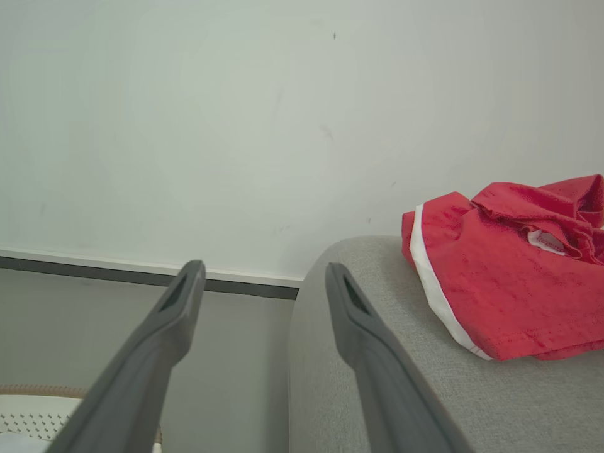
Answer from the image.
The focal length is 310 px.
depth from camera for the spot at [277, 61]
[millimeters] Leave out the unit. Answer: 562
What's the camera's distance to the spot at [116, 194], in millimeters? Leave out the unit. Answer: 651
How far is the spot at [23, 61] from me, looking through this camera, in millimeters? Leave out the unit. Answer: 522
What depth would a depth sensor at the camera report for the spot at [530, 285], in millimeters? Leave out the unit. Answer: 263
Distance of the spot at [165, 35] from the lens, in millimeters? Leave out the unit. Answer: 529
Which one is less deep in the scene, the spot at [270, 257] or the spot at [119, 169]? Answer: spot at [119, 169]
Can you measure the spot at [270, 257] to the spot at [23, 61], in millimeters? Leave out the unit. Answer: 625
